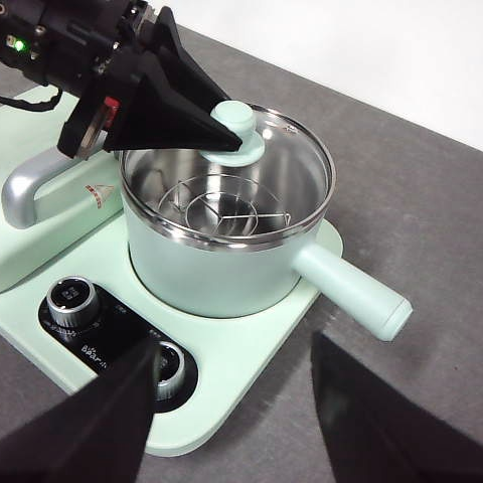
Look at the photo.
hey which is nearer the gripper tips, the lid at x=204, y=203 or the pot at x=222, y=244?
The pot

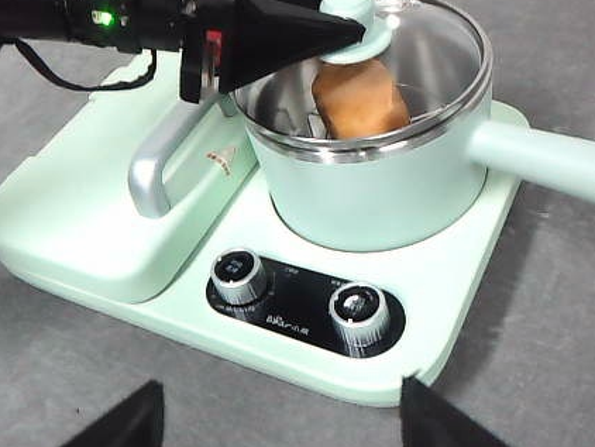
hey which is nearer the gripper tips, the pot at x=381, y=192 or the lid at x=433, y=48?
The pot

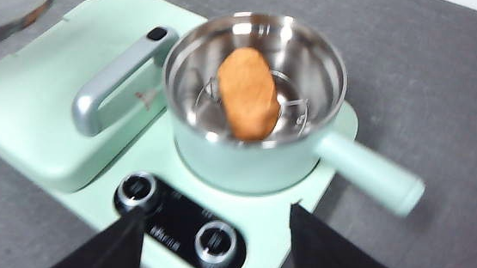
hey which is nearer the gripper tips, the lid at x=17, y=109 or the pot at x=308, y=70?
The pot

